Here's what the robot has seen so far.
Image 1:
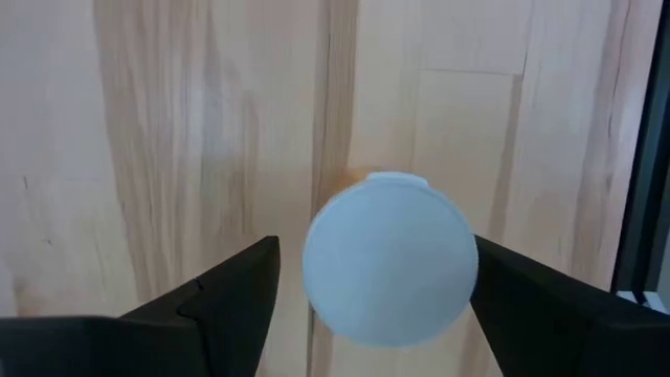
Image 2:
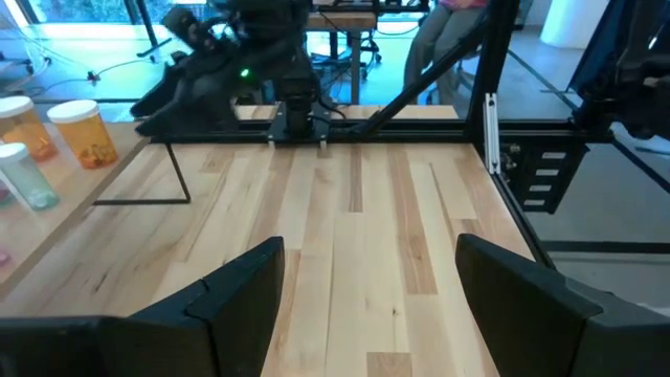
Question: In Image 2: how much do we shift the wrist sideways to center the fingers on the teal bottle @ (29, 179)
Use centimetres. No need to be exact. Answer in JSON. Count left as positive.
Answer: {"left_cm": 30}

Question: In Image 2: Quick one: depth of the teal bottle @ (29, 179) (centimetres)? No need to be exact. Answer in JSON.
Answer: {"estimate_cm": 31}

